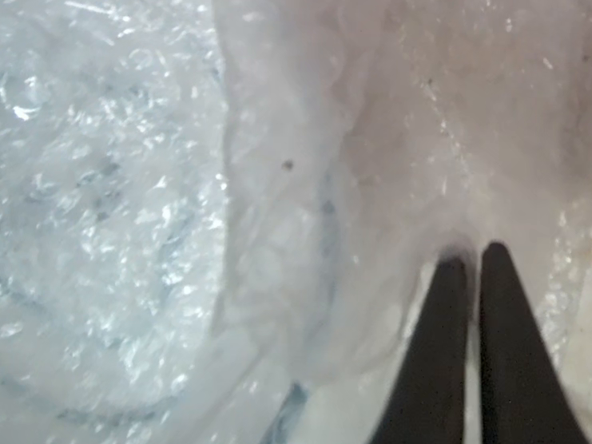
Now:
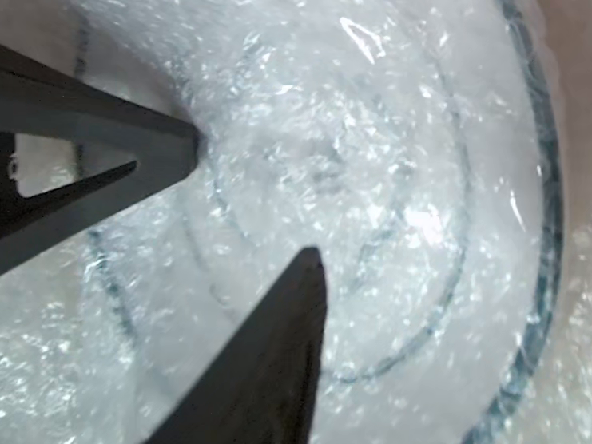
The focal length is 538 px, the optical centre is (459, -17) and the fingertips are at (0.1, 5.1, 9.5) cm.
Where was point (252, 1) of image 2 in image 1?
out of view
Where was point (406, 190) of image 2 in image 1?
[192, 172]
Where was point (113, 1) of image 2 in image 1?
out of view
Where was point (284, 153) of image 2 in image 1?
[47, 184]
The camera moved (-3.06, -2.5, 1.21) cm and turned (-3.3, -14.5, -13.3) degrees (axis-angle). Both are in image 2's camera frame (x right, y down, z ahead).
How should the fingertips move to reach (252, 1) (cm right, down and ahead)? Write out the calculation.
Same point in image 1: out of view, so can't triangulate
Depth ≈ 16.8 cm
Right of the camera = (x − centre x) × depth ÷ focal length = (252 − 459) × 16.8 ÷ 538 = -6.5 cm
Down from the camera = (y − centre y) × depth ÷ focal length = (1 − (-17)) × 16.8 ÷ 538 = 0.6 cm
Offset = (right, down, depth) − fingertips = (-6.5, 0.6, 16.8) − (0.1, 5.1, 9.5) = (-6.6, -4.5, 7.3) cm
Is that point where the fingertips would close? no
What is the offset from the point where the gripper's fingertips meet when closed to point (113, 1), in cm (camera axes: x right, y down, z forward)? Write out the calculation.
Same point in image 1: out of view, so can't triangulate
Depth ≈ 18.9 cm
Right of the camera = (x − centre x) × depth ÷ focal length = (113 − 459) × 18.9 ÷ 538 = -12.2 cm
Down from the camera = (y − centre y) × depth ÷ focal length = (1 − (-17)) × 18.9 ÷ 538 = 0.6 cm
Offset = (right, down, depth) − fingertips = (-12.2, 0.6, 18.9) − (0.1, 5.1, 9.5) = (-12.3, -4.5, 9.4) cm
Is that point where the fingertips would close? no
